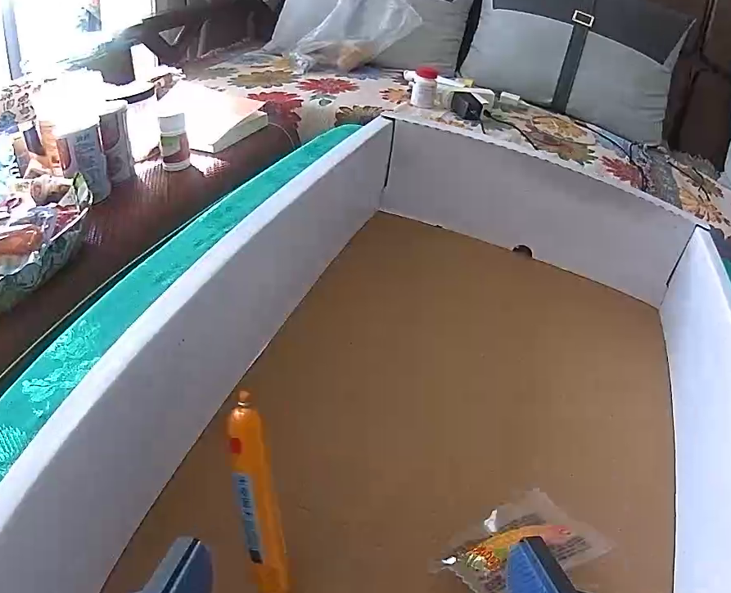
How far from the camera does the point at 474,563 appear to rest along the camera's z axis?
8.33 inches

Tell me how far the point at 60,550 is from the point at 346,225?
32.6 centimetres

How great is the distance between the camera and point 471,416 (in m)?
0.303

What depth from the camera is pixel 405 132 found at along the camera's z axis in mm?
458

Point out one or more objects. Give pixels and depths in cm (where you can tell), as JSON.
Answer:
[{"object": "orange sausage stick", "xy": [258, 505], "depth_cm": 17.2}, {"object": "side table", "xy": [152, 208], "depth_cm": 63.6}, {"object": "white-walled box", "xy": [726, 440], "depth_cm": 22.2}, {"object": "clear-wrapped sausage packet", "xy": [490, 554]}]

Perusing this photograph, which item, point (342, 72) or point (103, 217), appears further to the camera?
point (342, 72)

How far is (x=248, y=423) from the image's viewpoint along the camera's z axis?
160 mm

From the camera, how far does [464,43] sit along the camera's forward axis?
4.243ft

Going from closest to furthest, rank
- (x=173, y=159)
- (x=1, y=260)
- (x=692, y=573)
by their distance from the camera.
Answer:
(x=692, y=573) < (x=1, y=260) < (x=173, y=159)

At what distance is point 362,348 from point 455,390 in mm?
69

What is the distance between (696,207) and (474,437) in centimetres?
91.4

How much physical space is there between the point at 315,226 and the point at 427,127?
0.553ft

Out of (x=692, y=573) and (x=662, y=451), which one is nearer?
(x=692, y=573)

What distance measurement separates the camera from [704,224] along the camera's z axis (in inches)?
14.76

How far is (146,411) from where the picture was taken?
0.216 m

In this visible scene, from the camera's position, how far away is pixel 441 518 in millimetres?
245

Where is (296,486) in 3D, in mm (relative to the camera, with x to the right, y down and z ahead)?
(-37, 100, 253)

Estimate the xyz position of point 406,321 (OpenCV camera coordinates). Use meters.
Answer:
(0.030, 0.018, 0.366)
